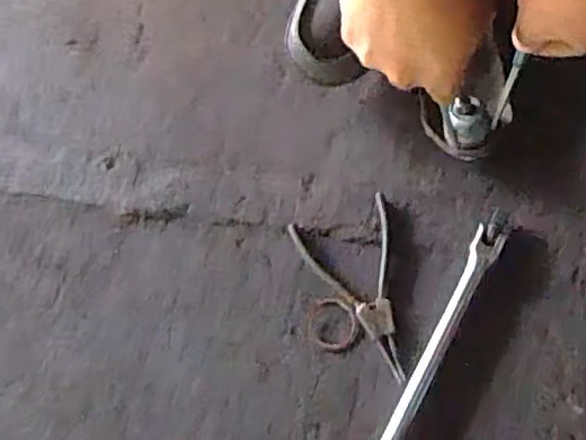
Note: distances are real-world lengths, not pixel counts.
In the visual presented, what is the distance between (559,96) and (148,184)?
0.412 meters

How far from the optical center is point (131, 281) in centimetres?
66.5

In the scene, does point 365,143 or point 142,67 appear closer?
point 365,143

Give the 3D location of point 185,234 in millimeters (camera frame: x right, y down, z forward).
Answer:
(-100, 13, 677)

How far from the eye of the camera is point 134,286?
0.664 meters

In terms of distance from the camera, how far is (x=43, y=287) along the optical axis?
680 mm

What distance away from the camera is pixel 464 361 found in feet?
1.942

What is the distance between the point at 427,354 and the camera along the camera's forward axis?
584 millimetres

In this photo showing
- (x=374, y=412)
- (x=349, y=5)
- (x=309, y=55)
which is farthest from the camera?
(x=309, y=55)

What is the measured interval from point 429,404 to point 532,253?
170 millimetres

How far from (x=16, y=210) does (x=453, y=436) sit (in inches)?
18.28

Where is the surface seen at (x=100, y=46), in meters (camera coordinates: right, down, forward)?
(-0.200, -0.183, 0.772)

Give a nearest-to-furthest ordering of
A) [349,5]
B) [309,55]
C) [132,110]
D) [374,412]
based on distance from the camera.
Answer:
[349,5], [374,412], [309,55], [132,110]

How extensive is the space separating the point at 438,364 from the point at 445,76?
25.3 centimetres

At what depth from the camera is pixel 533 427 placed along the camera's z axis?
565 millimetres

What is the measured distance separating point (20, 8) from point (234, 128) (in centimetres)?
29.1

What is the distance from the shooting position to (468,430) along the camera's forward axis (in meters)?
0.572

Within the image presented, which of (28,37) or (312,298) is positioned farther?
(28,37)

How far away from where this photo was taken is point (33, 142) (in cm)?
73.9

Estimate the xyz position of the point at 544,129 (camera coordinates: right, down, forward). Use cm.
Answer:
(24.6, -8.9, 65.9)

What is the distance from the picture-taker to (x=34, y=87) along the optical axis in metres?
0.764

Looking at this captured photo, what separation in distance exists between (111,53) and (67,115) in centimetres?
8.2

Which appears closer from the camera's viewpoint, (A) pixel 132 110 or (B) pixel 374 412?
(B) pixel 374 412
